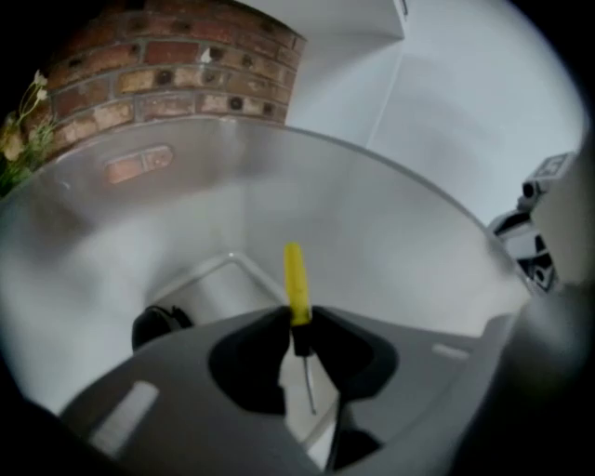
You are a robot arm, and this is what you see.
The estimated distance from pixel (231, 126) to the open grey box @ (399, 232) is 20.4 cm.
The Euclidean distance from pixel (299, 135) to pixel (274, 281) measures 21.1 cm.
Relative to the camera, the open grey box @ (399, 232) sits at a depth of 8.9 cm.
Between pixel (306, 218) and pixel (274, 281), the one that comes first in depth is pixel (306, 218).
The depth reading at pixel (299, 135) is 10.4 cm.
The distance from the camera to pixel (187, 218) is 17.1 cm.
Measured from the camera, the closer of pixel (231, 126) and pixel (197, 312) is pixel (231, 126).
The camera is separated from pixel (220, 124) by 12.4 cm.
